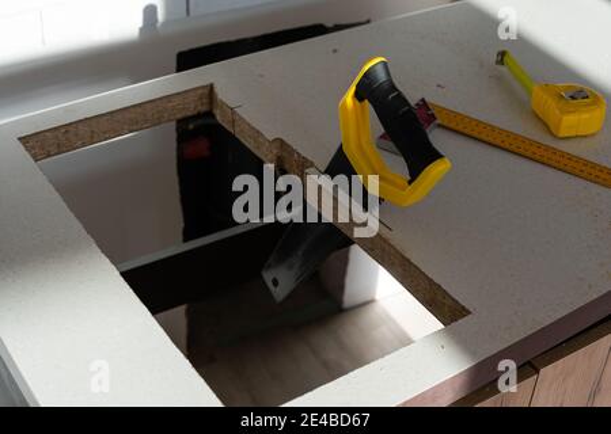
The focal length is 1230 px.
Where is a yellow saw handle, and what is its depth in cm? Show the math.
Pixel: (397, 132)
Endpoints: (359, 73), (420, 200)
Size in pixels = sqrt((420 - 359)^2 + (200 - 73)^2) = 141 px
Real size: about 12.2 cm
Distance = focal length * real size / size in pixels = 1230 * 12.2 / 141 = 106.4 cm
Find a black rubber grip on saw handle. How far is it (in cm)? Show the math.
Pixel: (397, 118)
Endpoints: (368, 69), (425, 167)
Size in pixels = sqrt((425 - 368)^2 + (167 - 69)^2) = 113 px
Real size: about 9.8 cm
Distance = focal length * real size / size in pixels = 1230 * 9.8 / 113 = 106.7 cm
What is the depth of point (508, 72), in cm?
128.9
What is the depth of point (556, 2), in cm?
143.6
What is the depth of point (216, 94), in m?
1.233
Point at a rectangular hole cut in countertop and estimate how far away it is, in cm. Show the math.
Pixel: (220, 262)
Endpoints: (41, 132), (363, 364)
Size in pixels = sqrt((363 - 41)^2 + (364 - 132)^2) = 397 px
Real size: about 49.7 cm
Distance = focal length * real size / size in pixels = 1230 * 49.7 / 397 = 154.0 cm
